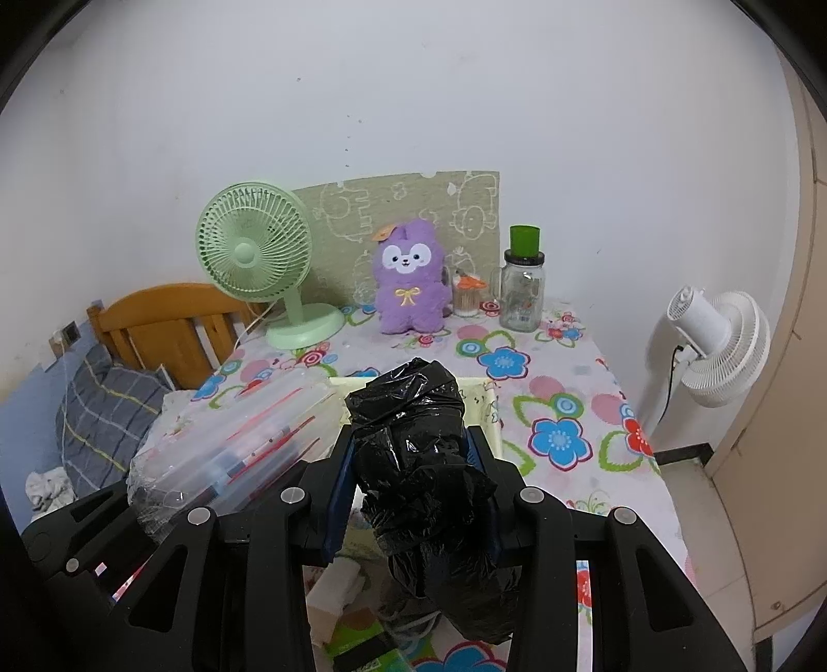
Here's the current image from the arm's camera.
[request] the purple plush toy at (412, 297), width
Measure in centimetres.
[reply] 12.2 cm
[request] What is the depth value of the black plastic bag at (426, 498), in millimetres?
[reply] 80 mm
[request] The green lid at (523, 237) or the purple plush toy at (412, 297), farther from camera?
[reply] The purple plush toy
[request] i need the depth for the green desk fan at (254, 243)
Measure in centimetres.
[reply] 42.7 cm
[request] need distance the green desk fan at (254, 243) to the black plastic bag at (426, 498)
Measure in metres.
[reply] 0.474 m
